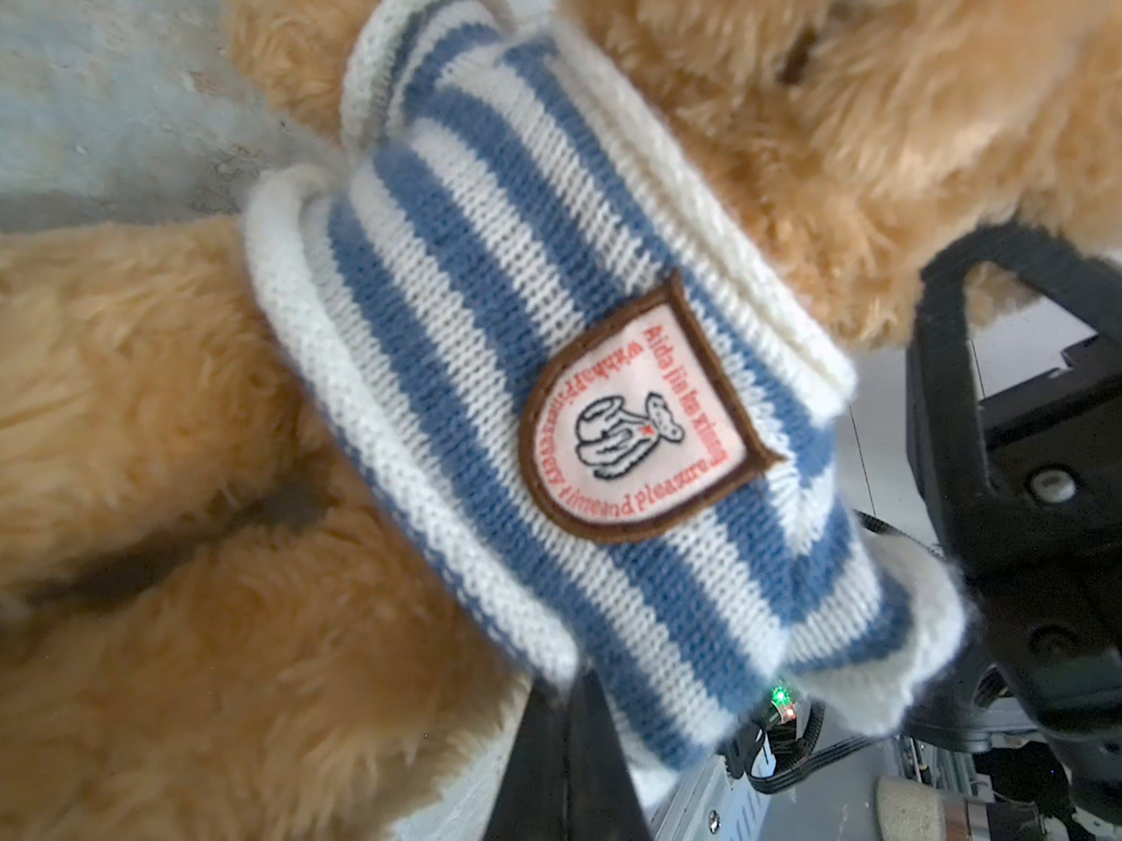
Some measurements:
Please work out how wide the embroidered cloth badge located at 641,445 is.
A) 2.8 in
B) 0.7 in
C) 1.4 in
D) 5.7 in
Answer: C
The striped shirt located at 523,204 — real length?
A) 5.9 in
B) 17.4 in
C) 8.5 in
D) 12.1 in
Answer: A
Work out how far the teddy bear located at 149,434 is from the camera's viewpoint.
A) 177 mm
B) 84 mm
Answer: B
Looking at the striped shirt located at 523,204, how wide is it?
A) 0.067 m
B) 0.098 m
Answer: A
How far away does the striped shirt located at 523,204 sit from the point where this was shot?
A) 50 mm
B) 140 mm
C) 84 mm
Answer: C
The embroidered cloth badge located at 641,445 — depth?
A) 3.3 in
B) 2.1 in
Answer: A
